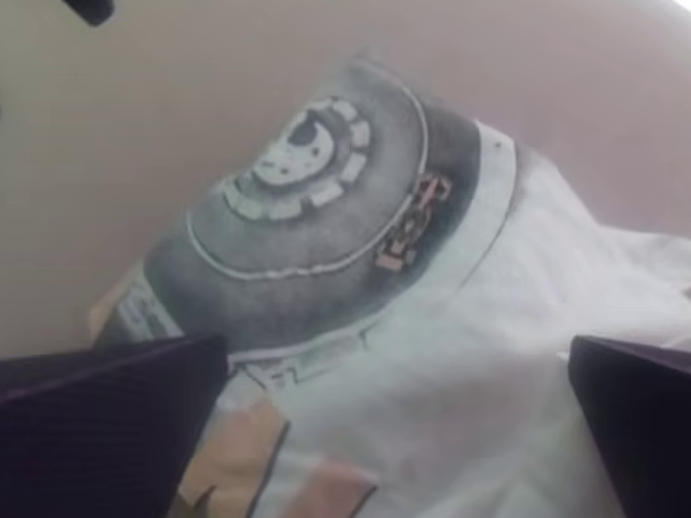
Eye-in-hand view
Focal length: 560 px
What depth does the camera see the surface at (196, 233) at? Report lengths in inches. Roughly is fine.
7

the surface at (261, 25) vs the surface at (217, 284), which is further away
surface at (261, 25)

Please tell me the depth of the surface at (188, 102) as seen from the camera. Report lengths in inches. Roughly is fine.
11

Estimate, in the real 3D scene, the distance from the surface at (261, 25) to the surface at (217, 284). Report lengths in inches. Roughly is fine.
8

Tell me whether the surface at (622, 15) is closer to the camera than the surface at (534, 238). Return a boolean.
False

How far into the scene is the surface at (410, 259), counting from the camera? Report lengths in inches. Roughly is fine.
6

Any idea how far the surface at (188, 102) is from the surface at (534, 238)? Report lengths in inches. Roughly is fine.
8

